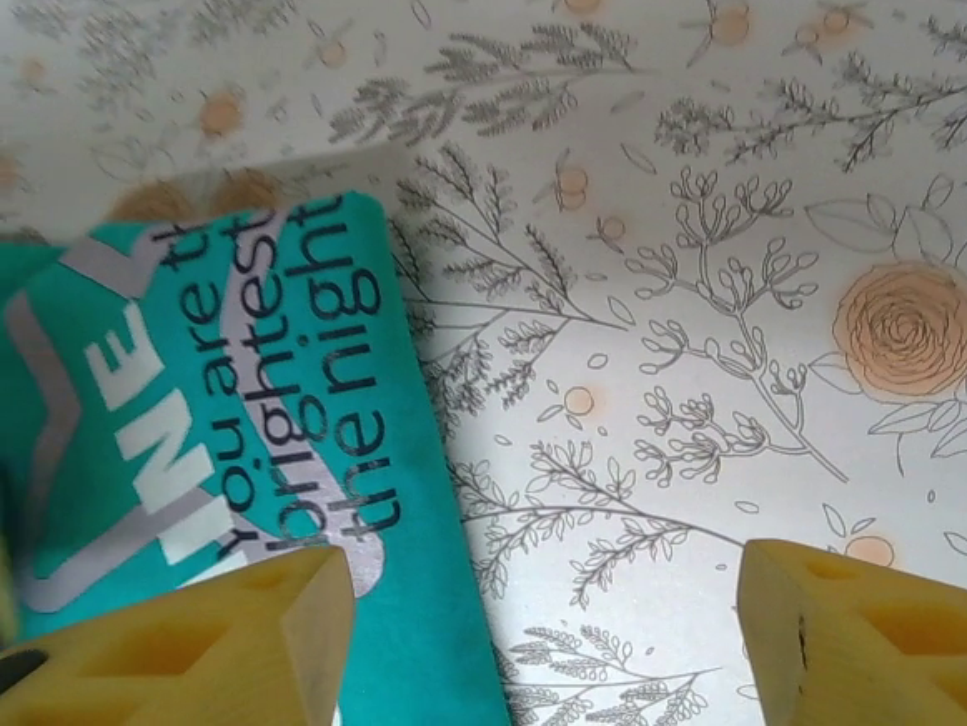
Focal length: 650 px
Say whether the t-shirt @ (202, 410) is left of the gripper. Yes or no?
=> yes
Tell me the distance from the camera to the t-shirt @ (202, 410). Give it in inches.
=> 7.5 in
